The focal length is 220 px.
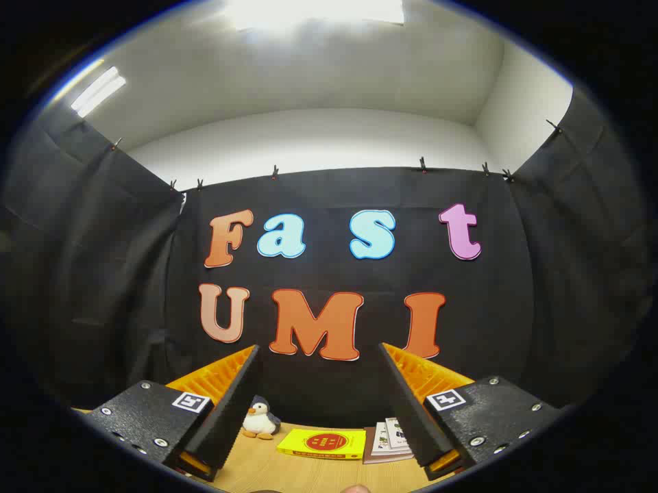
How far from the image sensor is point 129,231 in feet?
2.84

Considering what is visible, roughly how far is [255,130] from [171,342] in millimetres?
1943

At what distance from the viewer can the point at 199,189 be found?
1.26 metres

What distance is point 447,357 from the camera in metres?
0.63

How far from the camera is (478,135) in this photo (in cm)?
151.5

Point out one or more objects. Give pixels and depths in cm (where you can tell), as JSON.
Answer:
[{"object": "black cloth wall", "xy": [79, 273]}, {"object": "penguin toy", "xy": [258, 418], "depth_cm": 48.8}]

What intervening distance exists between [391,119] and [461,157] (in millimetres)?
704

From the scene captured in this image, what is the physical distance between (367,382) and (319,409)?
233 millimetres

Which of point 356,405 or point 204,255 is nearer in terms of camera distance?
point 356,405

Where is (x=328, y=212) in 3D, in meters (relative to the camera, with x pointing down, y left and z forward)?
(-0.166, 0.001, 0.951)

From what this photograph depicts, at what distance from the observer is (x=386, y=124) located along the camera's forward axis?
1.60 meters

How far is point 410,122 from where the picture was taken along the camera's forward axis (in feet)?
5.28

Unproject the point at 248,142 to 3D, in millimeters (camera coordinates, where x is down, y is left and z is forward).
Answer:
(-1008, 656, 1600)

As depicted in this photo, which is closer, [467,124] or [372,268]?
[372,268]

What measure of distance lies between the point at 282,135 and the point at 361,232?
130.8cm

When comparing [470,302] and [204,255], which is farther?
[204,255]

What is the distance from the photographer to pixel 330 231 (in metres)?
0.91

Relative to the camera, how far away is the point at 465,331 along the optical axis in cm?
64.7
